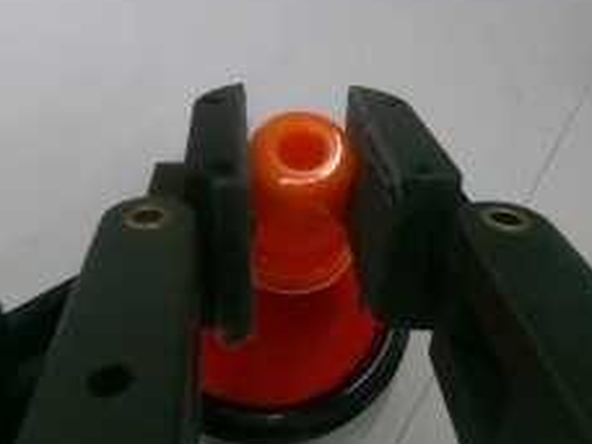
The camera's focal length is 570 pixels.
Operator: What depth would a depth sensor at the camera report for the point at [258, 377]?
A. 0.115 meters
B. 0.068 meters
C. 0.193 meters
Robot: A
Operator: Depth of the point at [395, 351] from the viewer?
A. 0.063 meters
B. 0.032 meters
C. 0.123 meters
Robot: C
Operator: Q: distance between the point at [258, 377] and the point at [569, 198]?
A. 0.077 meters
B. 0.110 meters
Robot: B
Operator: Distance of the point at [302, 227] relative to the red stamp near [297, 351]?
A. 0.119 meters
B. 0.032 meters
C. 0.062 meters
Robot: B
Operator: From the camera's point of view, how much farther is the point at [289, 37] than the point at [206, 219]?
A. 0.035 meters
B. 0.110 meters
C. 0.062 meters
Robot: B
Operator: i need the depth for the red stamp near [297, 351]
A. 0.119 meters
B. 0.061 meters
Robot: A
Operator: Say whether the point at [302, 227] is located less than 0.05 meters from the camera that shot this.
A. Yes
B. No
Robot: B
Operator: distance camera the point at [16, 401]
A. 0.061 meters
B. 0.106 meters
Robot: A
